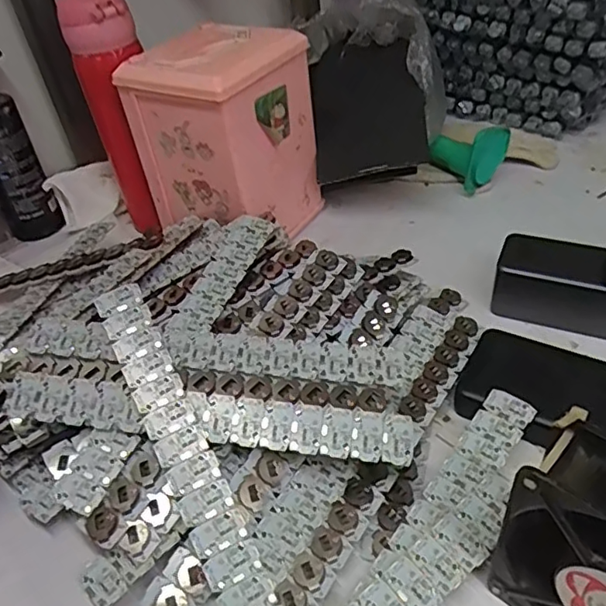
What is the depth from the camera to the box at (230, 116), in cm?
53.6
